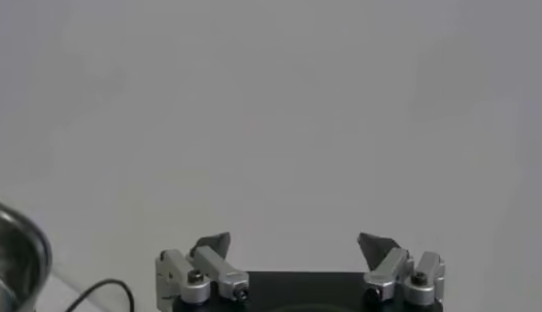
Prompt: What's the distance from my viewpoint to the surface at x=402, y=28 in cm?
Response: 37.0

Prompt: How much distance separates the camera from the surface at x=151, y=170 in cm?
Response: 51.3

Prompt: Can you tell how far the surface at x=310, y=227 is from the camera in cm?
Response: 40.8

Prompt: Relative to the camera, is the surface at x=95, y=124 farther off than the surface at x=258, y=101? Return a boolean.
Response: true

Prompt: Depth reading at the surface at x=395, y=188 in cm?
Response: 36.6

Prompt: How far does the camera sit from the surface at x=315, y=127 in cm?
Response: 40.6

